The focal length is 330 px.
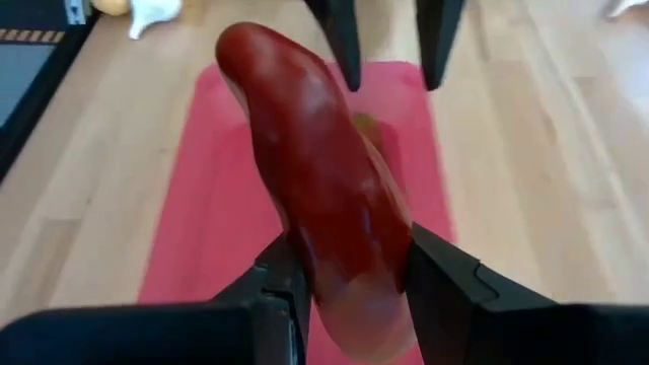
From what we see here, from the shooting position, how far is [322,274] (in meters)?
0.085

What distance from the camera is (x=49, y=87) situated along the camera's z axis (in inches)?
14.54

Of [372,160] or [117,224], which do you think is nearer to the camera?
[372,160]

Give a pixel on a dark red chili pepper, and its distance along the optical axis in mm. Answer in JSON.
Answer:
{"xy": [323, 203], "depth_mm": 77}

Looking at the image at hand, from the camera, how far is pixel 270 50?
0.067 meters

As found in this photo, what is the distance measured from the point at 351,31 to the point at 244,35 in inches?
4.41

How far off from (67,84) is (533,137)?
1.653 feet

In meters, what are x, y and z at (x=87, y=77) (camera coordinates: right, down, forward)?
(-0.272, -0.123, 0.379)

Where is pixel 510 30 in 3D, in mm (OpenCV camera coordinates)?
(224, -182, 392)

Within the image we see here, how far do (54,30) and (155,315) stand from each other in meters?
0.530

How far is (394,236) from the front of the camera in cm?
8.6

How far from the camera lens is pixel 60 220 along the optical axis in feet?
0.954

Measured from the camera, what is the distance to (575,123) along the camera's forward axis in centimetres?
32.4

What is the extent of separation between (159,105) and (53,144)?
0.111 m

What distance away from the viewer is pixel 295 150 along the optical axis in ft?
0.232

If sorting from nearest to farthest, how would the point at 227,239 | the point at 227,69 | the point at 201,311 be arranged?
the point at 201,311
the point at 227,69
the point at 227,239

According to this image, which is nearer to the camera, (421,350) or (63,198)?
(421,350)

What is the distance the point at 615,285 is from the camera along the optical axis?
250 mm
